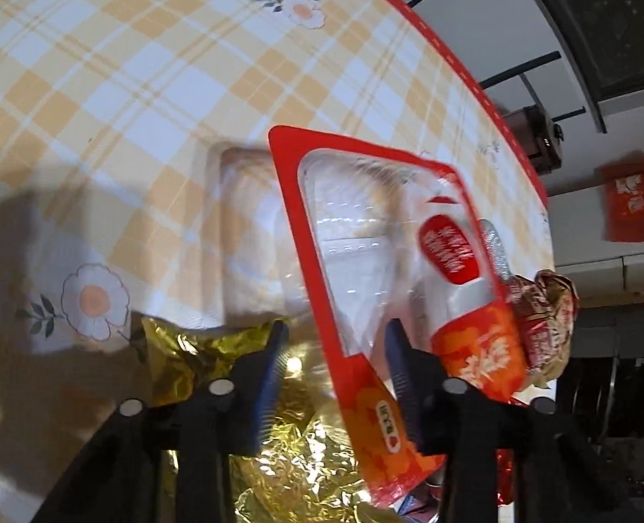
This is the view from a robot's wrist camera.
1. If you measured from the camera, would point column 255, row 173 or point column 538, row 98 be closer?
point column 255, row 173
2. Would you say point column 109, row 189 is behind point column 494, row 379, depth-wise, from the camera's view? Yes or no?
No.
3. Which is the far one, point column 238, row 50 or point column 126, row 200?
point column 238, row 50
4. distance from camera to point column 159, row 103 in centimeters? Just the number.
11.9
